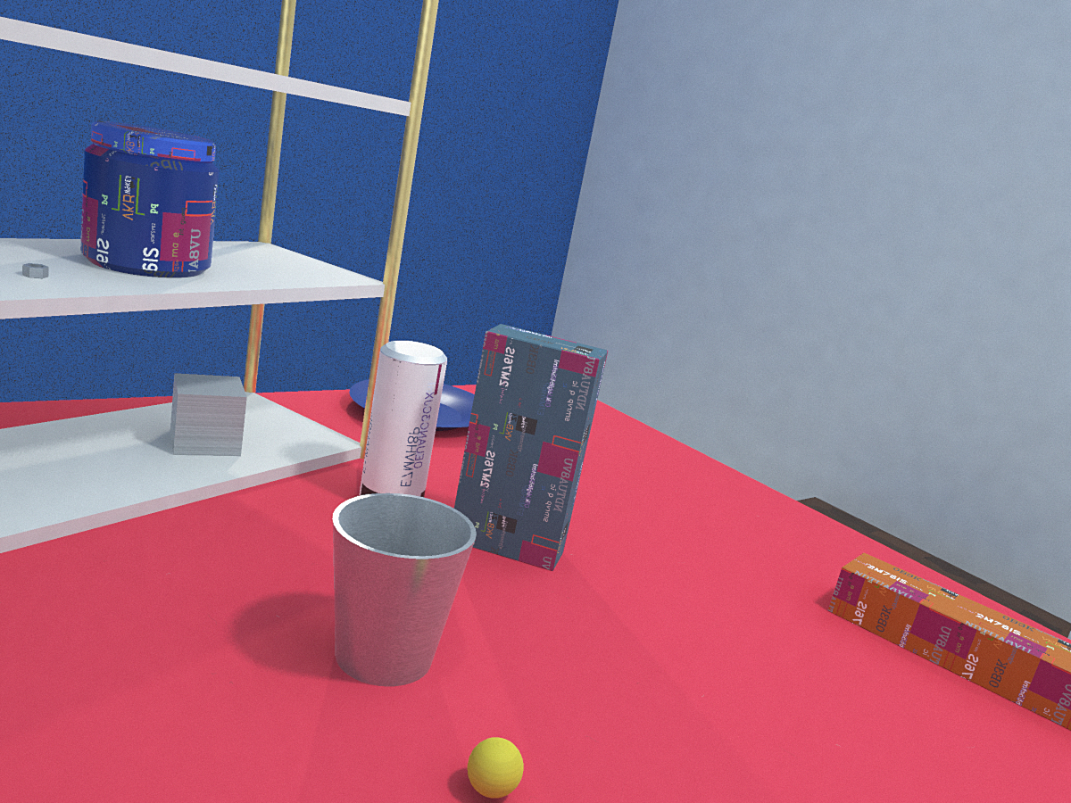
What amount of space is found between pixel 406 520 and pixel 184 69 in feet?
1.03

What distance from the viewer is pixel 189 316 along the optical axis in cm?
287.5

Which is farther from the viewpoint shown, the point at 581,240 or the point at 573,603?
the point at 581,240

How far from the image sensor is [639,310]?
376.3cm

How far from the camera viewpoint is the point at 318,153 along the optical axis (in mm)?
2996

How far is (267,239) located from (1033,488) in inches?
104.27

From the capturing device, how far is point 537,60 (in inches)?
138.69

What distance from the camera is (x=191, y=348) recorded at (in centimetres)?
291.7

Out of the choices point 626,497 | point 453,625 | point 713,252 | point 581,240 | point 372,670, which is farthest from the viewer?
point 581,240

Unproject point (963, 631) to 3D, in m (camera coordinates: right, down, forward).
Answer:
(0.308, 0.165, 0.635)

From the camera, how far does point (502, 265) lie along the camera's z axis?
3.77m

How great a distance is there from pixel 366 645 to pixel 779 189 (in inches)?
121.63

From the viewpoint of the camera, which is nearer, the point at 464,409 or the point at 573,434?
the point at 573,434

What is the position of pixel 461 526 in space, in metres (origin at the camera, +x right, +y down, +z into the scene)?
(-0.044, 0.075, 0.525)

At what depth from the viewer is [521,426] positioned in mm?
652

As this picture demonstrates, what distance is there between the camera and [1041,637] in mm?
635

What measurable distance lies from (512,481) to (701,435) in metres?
3.01
